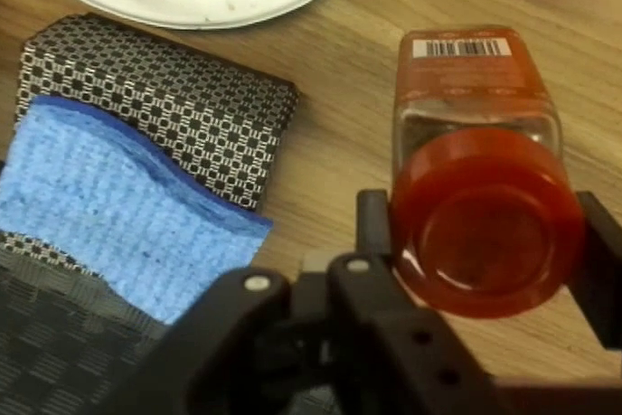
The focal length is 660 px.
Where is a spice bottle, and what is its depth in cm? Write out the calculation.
Pixel: (484, 203)
Endpoints: (395, 178), (562, 167)
Size in the image = √((562 − 395)² + (178 − 167)²) = 167 px
Physical size ≈ 3.8 cm
Depth = focal length × physical size ÷ size in the image = 660 × 3.8 ÷ 167 = 15.0 cm
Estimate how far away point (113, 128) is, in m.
0.28
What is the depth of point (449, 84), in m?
0.18
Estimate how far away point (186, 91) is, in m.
0.29
